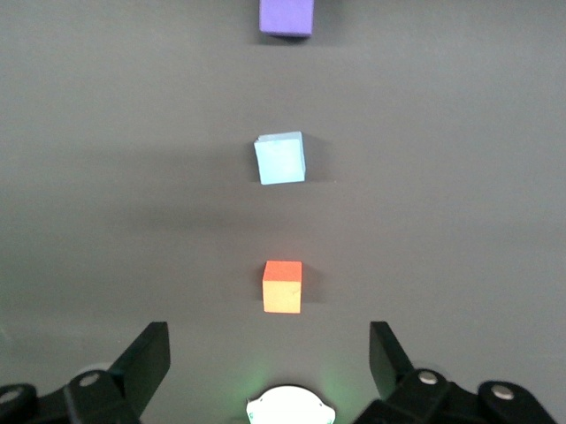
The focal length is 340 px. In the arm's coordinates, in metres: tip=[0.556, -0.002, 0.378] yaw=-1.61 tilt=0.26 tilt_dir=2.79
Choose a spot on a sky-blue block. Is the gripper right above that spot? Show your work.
Sky-blue block: pixel (279, 154)
Spot straight below the gripper: (293, 170)
Offset right in the picture ≈ -0.019 m
Offset up in the picture ≈ 0.023 m
Picture right, in the arm's axes = (cos(yaw), sin(yaw)) = (cos(-1.61), sin(-1.61)) = (-0.039, -0.999)
Picture up, in the arm's axes = (-sin(yaw), cos(yaw)) = (0.999, -0.039)
Move = offset right × picture right + offset up × picture up = -0.019 × (-0.039, -0.999) + 0.023 × (0.999, -0.039) = (0.024, 0.018) m
Goal = tip + move = (0.556, -0.002) + (0.024, 0.018) = (0.580, 0.016) m
Length of the move = √(0.024² + 0.018²) = 0.030 m
Lined up (within 0.02 m)? 0.030 ≥ 0.02, so no
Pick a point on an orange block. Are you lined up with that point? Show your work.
Orange block: pixel (284, 274)
Spot straight below the gripper: (293, 170)
Offset right in the picture ≈ -0.019 m
Offset up in the picture ≈ -0.183 m
Picture right, in the arm's axes = (cos(yaw), sin(yaw)) = (cos(-1.61), sin(-1.61)) = (-0.039, -0.999)
Picture up, in the arm's axes = (-sin(yaw), cos(yaw)) = (0.999, -0.039)
Move = offset right × picture right + offset up × picture up = -0.019 × (-0.039, -0.999) + (-0.183) × (0.999, -0.039) = (-0.182, 0.026) m
Goal = tip + move = (0.556, -0.002) + (-0.182, 0.026) = (0.374, 0.024) m
Length of the move = √((-0.182)² + 0.026²) = 0.184 m
Lined up (within 0.02 m)? 0.184 ≥ 0.02, so no
